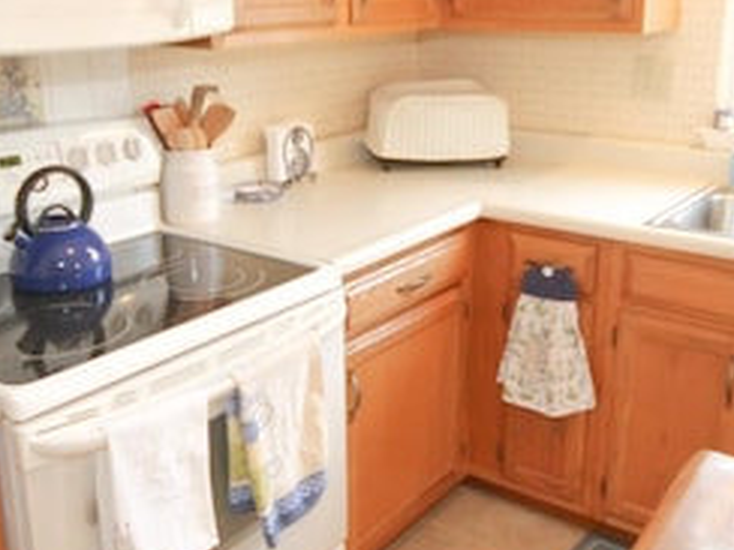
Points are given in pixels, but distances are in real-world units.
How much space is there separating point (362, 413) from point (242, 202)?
0.64 m

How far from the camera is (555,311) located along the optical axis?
2.30m

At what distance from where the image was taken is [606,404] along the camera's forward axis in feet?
7.79

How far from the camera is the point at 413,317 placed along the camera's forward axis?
2265 mm

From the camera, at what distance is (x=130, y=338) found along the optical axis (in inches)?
59.6

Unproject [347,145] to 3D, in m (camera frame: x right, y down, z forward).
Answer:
(-0.06, -0.41, 2.82)

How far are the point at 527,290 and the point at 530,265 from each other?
0.24 feet

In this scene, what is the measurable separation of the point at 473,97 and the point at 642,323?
878mm

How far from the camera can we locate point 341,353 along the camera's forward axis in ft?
6.33

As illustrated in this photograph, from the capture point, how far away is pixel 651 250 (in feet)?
7.19

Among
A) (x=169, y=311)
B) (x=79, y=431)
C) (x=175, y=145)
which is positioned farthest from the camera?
(x=175, y=145)

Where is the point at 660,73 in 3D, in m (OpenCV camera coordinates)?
(0.88, -0.61, 2.72)

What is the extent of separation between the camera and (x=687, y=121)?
2.71 meters

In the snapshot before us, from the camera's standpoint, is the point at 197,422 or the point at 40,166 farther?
the point at 40,166

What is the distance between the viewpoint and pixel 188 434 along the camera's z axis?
1.51 m

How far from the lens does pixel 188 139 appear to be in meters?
2.13

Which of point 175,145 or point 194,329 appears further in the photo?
point 175,145

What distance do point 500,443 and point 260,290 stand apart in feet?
3.67

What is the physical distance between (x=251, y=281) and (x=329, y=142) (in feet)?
3.52

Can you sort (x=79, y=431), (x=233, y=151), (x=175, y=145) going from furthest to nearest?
(x=233, y=151) > (x=175, y=145) > (x=79, y=431)

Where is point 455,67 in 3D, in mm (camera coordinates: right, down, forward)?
(304, -725, 3125)

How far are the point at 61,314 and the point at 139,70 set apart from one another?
2.59 ft
